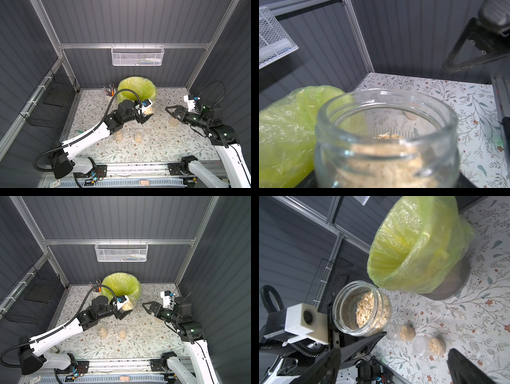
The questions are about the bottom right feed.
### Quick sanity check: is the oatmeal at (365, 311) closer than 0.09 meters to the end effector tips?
No

